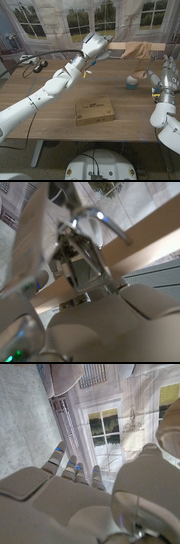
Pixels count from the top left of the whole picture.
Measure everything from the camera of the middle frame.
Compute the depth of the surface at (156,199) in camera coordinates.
397 millimeters
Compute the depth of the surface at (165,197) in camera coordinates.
391 millimeters
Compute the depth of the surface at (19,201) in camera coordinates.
551 millimeters
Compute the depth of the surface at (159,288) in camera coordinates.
1349 millimeters
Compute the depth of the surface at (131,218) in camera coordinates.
460 millimeters
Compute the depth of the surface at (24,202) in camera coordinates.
552 millimeters
